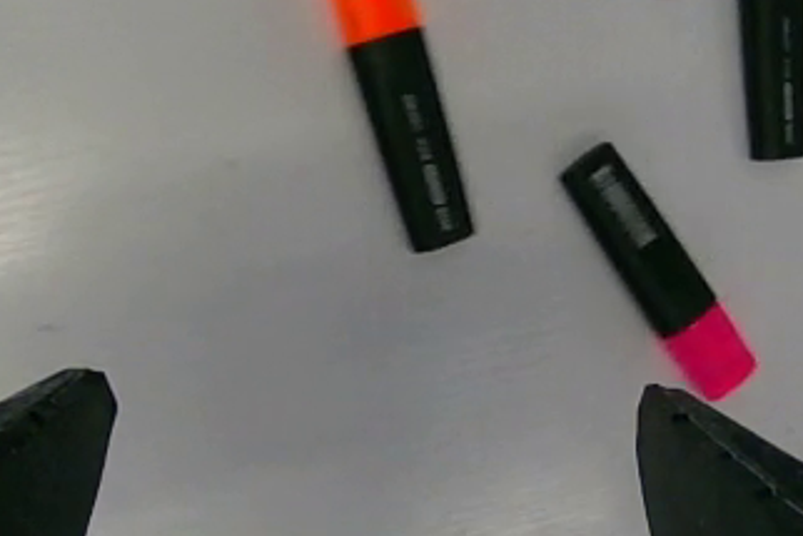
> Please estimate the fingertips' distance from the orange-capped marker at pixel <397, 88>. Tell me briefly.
The orange-capped marker at pixel <397, 88> sits 190mm from the gripper's fingertips.
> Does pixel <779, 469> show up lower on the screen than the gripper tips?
Yes.
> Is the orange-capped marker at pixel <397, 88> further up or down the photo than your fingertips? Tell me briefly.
In the photo, the orange-capped marker at pixel <397, 88> appears further up.
